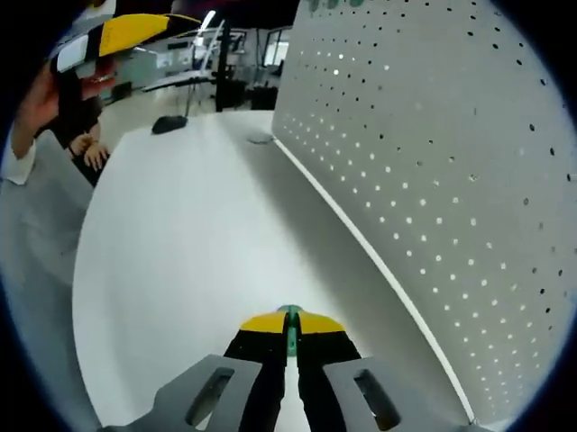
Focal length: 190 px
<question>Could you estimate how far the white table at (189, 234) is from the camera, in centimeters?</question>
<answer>19 centimeters.</answer>
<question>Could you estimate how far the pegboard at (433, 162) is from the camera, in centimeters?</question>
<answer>13 centimeters.</answer>
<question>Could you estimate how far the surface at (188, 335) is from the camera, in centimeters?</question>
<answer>13 centimeters.</answer>
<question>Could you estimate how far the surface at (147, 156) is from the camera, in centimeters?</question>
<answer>28 centimeters.</answer>
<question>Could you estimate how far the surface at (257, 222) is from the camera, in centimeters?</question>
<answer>23 centimeters.</answer>
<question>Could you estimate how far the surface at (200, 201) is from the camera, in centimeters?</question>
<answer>23 centimeters.</answer>
